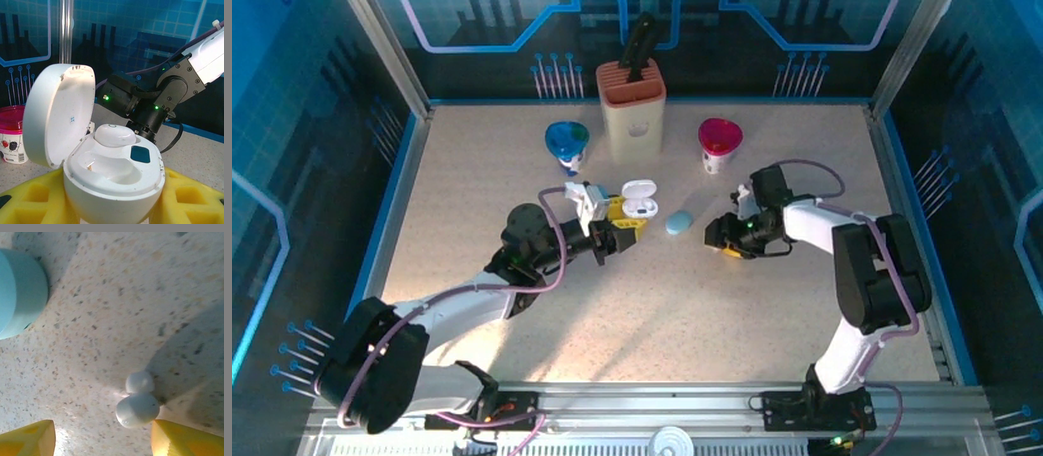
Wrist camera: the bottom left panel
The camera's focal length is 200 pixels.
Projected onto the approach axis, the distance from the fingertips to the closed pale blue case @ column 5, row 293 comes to 3.4 centimeters.
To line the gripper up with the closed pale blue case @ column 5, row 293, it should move 4.8 centimeters left and 5.5 centimeters up.
